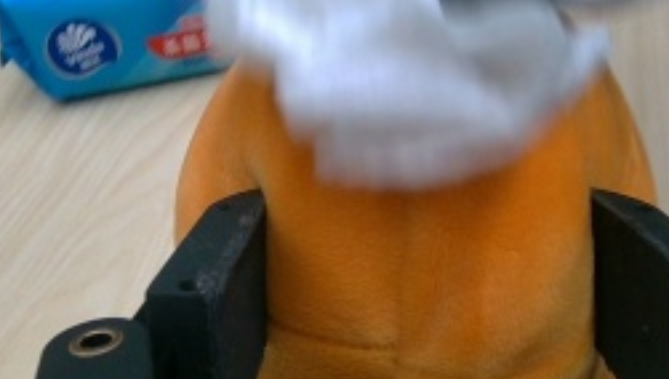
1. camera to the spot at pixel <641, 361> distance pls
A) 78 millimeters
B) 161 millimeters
A
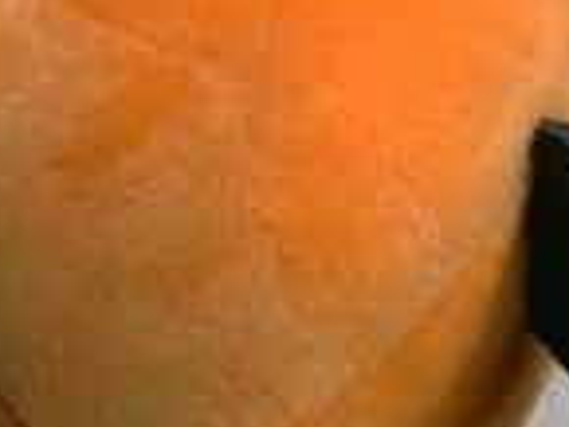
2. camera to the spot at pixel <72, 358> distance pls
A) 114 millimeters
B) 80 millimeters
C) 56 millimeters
B
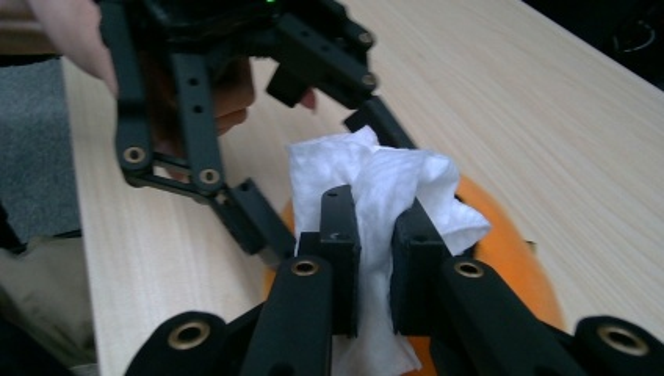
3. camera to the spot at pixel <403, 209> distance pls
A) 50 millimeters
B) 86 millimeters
B
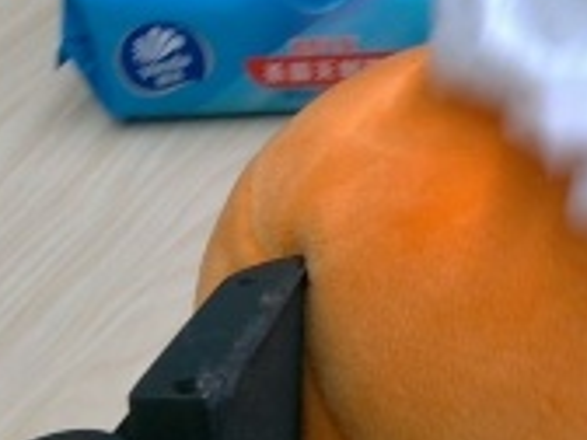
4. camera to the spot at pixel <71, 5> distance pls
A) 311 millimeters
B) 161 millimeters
A
